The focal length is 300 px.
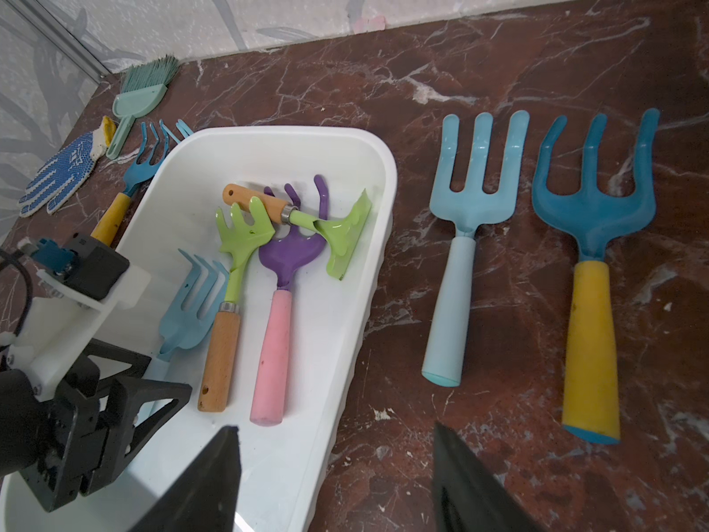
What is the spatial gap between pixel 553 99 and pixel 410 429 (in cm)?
28.7

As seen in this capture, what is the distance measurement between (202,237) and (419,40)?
327mm

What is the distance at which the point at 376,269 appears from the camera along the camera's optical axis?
19.5 centimetres

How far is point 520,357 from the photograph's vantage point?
21.7 centimetres

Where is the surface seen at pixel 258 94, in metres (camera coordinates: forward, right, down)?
(0.406, -0.135, -0.221)

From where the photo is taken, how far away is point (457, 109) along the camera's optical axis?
0.303 metres

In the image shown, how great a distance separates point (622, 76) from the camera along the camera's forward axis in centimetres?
26.8

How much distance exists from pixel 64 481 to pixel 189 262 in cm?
20.1

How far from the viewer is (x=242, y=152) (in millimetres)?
285

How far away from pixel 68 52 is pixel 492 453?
912 millimetres

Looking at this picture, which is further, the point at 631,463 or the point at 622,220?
the point at 622,220

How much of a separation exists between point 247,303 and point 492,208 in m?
0.234

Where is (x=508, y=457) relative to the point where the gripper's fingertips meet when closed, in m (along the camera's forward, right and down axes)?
(0.103, 0.105, 0.063)

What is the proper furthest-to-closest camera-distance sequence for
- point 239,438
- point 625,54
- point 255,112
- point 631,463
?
point 255,112, point 625,54, point 239,438, point 631,463

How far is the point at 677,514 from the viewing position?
172 millimetres

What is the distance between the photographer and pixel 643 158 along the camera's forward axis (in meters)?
0.235

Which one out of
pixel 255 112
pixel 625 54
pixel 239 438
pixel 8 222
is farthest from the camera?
pixel 8 222

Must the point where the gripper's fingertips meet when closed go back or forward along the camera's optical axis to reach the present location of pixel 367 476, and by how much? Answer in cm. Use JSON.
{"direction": "forward", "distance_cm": 12.0}

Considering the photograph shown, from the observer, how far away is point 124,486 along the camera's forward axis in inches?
10.02

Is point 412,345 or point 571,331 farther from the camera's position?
point 412,345

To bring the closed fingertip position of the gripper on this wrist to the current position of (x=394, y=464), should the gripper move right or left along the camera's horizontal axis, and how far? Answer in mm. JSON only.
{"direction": "right", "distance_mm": 34}

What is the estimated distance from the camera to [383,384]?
0.765ft

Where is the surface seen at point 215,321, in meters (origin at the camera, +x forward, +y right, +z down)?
(0.269, -0.131, 0.048)

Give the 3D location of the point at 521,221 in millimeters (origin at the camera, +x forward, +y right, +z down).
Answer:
(249, 132, -33)

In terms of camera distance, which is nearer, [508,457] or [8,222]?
[508,457]

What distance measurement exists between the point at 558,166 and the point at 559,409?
174mm

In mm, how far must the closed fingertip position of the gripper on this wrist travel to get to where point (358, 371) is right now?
149
